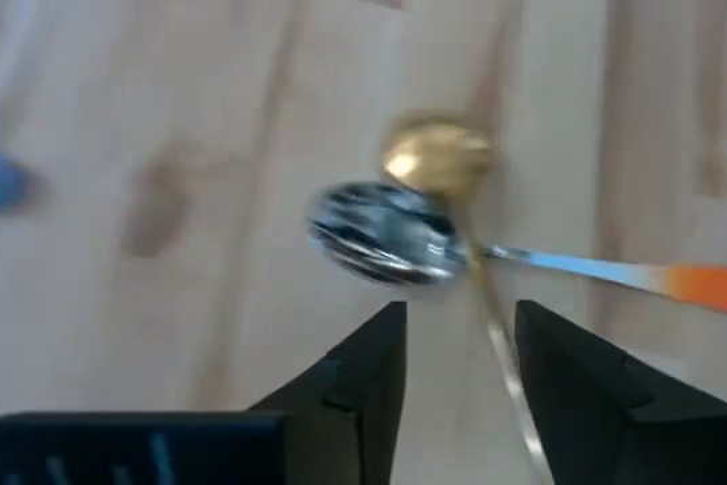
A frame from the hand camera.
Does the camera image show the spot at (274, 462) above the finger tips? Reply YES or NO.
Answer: NO.
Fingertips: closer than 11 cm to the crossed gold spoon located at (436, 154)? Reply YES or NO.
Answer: YES.
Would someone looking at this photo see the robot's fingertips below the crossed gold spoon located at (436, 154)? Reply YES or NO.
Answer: YES.
